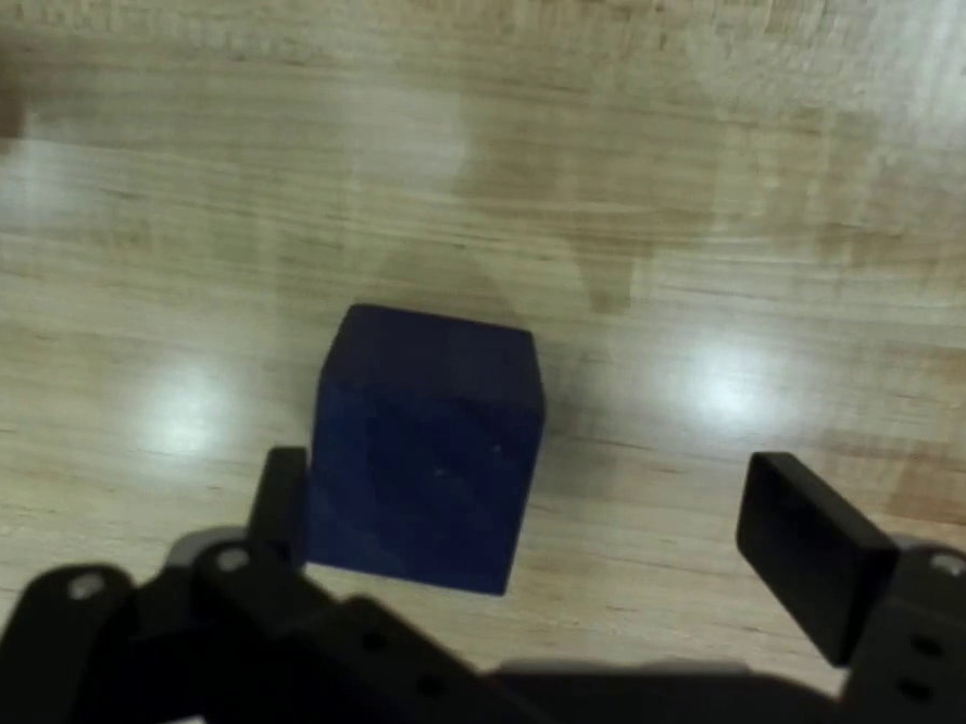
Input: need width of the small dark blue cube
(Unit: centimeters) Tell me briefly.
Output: About 4.9cm, judging by the image.
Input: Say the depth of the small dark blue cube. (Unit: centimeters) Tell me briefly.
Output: The small dark blue cube sits about 17.5cm away.
